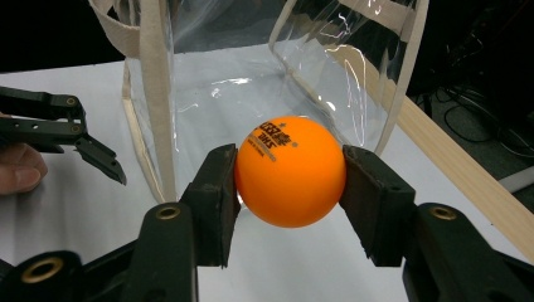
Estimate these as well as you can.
- Where along the depth axis is the bag, counting from the camera? (Unit: m) Tell me briefly.
- The bag sits about 0.429 m away.
- gripper aperture needed for the orange ball? (Unit: m) Tell me briefly.
- That'd be about 0.032 m.
- How far does the camera sit from the orange ball? (Unit: m) Tell me briefly.
- Depth: 0.069 m.
